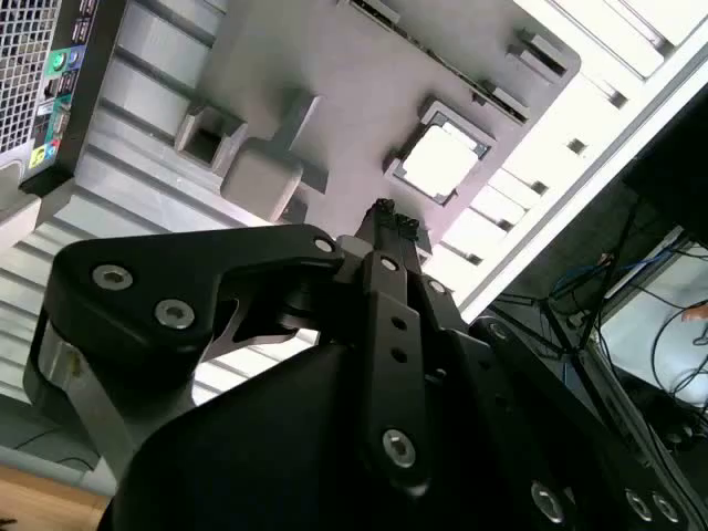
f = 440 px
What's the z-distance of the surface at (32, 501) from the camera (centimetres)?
81.5 cm
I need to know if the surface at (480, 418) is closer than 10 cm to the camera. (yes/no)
Yes
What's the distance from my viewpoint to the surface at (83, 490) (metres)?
0.855 m
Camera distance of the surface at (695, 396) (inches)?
58.7 in
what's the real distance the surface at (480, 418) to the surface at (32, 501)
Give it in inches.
41.4 in
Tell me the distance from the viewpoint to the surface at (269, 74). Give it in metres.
0.300 m
